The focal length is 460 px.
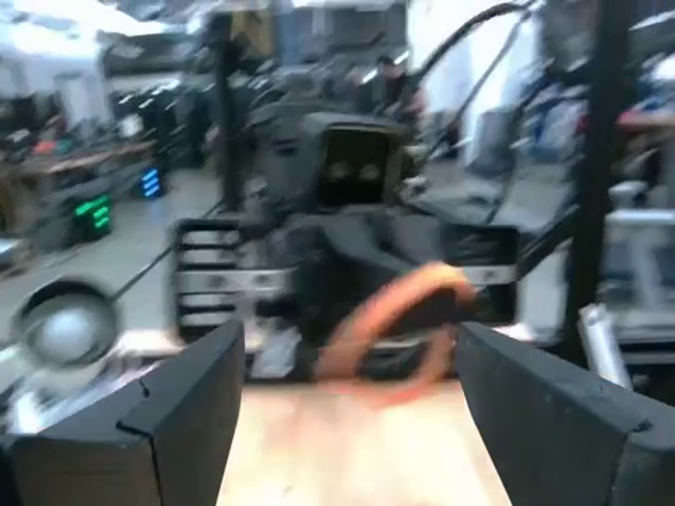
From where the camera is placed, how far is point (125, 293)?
3287 millimetres

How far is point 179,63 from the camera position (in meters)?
5.46

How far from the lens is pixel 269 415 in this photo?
574mm

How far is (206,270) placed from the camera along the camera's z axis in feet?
0.66

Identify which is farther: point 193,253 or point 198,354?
point 193,253

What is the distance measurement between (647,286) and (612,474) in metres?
1.99

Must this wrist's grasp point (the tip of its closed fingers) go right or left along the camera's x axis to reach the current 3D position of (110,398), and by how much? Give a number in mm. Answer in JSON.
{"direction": "left", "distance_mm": 37}

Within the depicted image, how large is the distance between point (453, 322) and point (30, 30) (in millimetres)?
6123

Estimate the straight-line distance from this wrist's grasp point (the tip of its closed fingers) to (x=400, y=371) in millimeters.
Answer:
553

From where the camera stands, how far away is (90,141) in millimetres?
5186

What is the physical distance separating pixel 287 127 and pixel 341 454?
37.9cm

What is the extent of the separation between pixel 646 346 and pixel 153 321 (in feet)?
8.79

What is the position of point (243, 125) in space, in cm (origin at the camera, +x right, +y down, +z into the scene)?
(-21.9, -29.7, 105.3)

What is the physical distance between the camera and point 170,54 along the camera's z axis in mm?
5404

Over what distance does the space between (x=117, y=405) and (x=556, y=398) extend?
6.6 cm

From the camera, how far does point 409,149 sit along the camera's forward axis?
0.25 m

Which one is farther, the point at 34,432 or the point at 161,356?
the point at 161,356

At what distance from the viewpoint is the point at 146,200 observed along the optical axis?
5.87 m

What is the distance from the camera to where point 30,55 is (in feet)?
15.39

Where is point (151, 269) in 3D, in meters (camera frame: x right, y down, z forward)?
(-1.582, 0.136, 3.763)

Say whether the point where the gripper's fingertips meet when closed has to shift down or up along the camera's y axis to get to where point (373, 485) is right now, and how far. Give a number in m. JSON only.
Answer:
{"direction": "down", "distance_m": 0.217}

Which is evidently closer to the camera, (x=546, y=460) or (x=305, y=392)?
(x=546, y=460)

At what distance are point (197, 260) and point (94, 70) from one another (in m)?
6.01

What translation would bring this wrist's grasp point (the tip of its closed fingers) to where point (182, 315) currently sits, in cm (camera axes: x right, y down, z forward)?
(-7.3, 0.8, 9.0)

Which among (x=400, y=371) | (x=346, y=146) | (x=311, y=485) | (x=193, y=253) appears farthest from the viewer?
(x=400, y=371)

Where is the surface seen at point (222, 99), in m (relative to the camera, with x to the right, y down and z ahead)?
(-0.261, -0.349, 1.018)

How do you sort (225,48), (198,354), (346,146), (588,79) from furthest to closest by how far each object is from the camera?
(225,48) > (588,79) > (346,146) > (198,354)
